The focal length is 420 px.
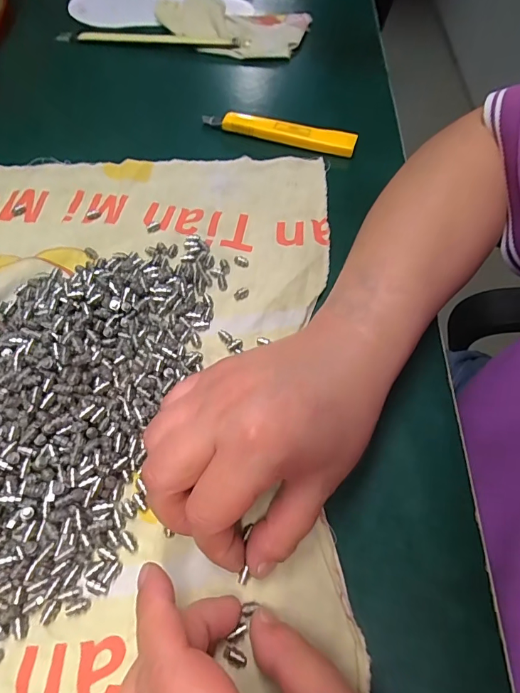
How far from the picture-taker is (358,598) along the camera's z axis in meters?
0.197

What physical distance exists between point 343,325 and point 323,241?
116 mm

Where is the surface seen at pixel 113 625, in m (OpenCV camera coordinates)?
(-0.067, 0.127, 0.190)

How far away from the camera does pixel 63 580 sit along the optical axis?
0.641 feet

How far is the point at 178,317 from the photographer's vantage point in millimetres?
267

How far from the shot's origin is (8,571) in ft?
0.635

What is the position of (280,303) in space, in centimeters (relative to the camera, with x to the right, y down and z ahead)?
(1.3, -2.9, 27.6)

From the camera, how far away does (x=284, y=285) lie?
0.280 metres

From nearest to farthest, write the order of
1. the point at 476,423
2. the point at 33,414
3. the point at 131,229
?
the point at 33,414 → the point at 476,423 → the point at 131,229

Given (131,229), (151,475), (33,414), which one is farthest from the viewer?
(131,229)

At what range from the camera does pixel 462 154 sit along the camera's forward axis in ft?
0.877

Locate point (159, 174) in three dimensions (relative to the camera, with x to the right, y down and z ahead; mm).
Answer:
(-82, -141, 339)

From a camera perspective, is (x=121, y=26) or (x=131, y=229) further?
(x=121, y=26)

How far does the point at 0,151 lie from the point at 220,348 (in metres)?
0.530

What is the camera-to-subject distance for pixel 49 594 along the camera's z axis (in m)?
0.193

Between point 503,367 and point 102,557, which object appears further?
point 503,367

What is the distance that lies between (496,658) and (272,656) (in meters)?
0.104

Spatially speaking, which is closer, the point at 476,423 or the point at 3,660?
the point at 3,660

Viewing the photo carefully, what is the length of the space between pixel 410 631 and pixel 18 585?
7.15 inches

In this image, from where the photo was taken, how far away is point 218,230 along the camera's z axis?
30.8 centimetres

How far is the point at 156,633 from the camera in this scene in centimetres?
14.5

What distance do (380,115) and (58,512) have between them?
53.0 cm

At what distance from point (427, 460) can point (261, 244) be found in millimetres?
178
